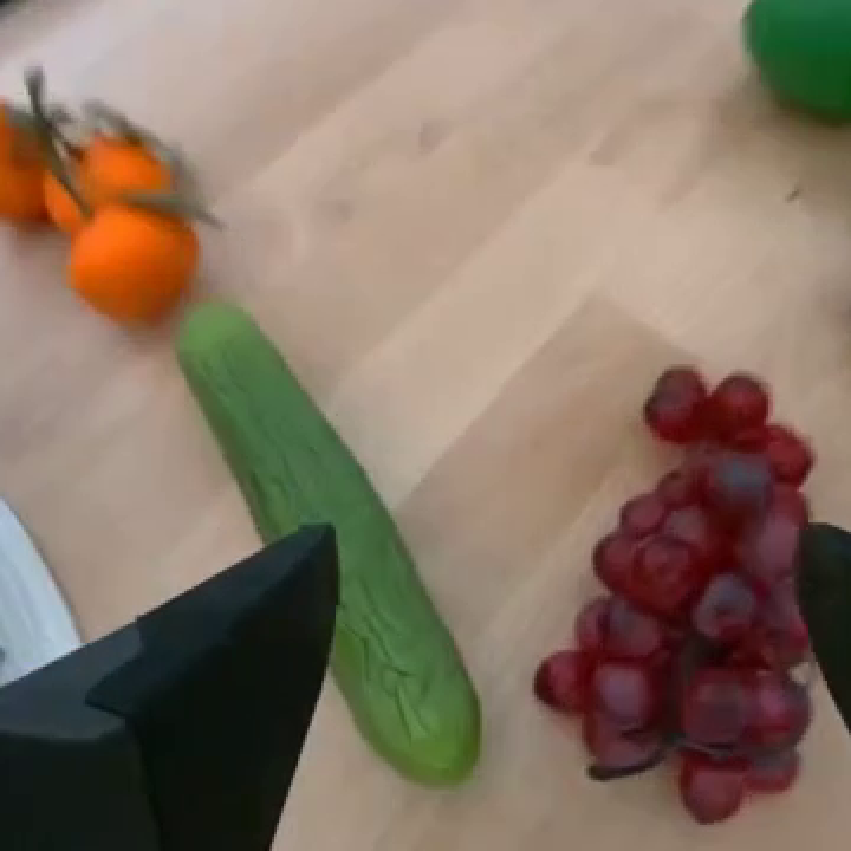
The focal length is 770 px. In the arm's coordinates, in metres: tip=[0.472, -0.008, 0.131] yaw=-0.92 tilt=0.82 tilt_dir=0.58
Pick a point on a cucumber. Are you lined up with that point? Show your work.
Cucumber: at (395, 660)
Spot straight below the gripper: (498, 696)
Offset right in the image ≈ -0.028 m
Offset up in the image ≈ 0.004 m
Image right, in the arm's axes = (cos(yaw), sin(yaw)) = (cos(-0.92), sin(-0.92)) = (0.606, -0.796)
Image up, in the arm's axes = (-sin(yaw), cos(yaw)) = (0.796, 0.606)
Move = offset right * image right + offset up * image up = -0.028 * (0.606, -0.796) + 0.004 * (0.796, 0.606) = (-0.014, 0.025) m
Target = tip + move = (0.472, -0.008) + (-0.014, 0.025) = (0.458, 0.017) m
Distance to move = sqrt((-0.014)^2 + 0.025^2) = 0.029 m
Lined up (within 0.02 m)? 0.029 >= 0.02, so no
